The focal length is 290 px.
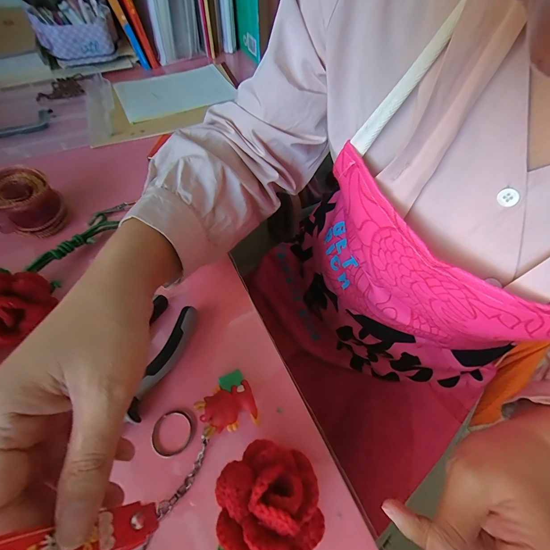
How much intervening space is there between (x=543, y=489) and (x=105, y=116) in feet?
2.067

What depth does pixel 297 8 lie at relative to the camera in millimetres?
203

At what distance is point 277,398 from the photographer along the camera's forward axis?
0.837 ft

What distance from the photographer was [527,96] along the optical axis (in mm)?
152

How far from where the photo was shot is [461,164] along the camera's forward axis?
0.183 metres

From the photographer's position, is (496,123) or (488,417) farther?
(488,417)

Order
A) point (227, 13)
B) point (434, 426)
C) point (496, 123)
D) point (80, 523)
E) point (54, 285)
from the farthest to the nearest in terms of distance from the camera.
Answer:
point (227, 13), point (434, 426), point (54, 285), point (496, 123), point (80, 523)

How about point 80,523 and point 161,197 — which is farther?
point 161,197

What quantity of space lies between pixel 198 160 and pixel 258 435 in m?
0.225

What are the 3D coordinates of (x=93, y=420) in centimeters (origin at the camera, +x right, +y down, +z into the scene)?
(-8.3, 6.7, 14.4)

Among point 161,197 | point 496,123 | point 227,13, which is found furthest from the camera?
point 227,13

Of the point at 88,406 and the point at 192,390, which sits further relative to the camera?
the point at 192,390

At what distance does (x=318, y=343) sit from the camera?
514 millimetres

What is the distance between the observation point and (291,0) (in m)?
0.204

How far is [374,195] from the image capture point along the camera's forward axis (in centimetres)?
20.8

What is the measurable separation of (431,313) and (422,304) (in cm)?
1.4

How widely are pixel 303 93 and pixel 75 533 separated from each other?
28.8 cm

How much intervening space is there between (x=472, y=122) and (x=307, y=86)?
0.413ft

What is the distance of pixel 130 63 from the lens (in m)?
0.552

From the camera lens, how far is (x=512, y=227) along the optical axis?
180 millimetres

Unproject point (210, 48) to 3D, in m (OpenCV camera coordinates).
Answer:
(-0.127, -0.447, 0.563)

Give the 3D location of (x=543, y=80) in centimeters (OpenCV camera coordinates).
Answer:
(14.4, -10.4, 14.5)

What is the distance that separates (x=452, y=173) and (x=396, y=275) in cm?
9.0
